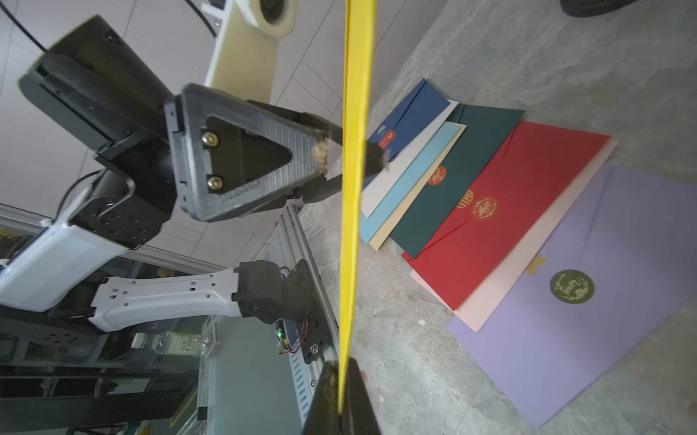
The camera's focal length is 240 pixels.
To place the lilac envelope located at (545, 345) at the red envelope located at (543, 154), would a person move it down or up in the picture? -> Up.
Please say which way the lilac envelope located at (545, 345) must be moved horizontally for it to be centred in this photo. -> Left.
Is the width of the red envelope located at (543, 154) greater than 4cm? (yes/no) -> Yes.
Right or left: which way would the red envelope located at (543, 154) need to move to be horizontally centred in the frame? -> Left.
